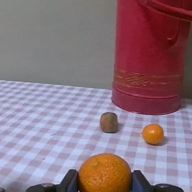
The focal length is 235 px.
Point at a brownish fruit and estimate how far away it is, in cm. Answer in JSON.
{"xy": [109, 122], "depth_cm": 37.6}
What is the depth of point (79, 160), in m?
0.313
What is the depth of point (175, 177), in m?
0.283
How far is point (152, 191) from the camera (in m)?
0.102
